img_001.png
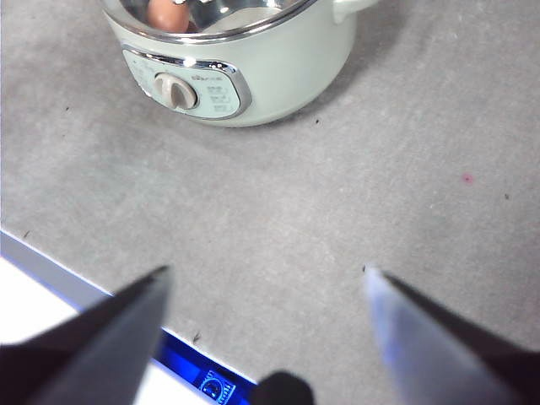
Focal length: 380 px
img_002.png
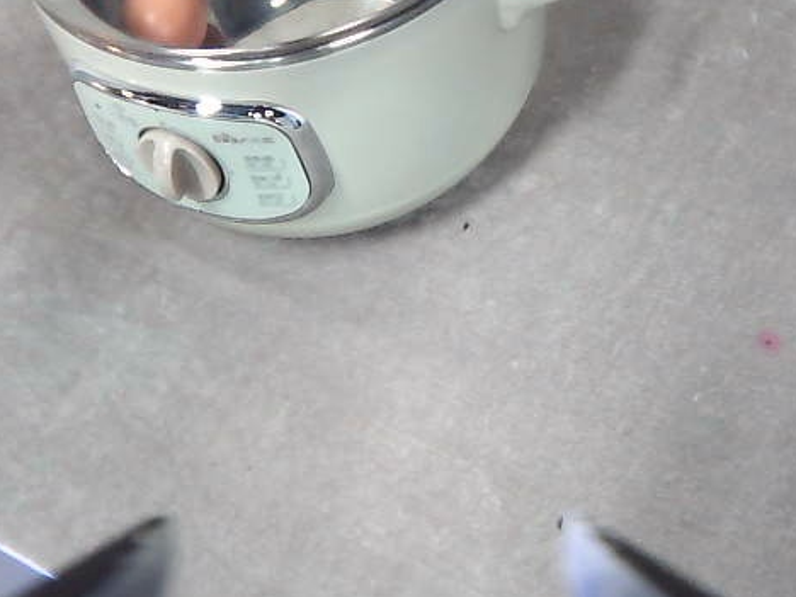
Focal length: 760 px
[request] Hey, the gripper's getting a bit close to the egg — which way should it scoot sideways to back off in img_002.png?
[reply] right
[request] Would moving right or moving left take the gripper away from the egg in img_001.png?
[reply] right
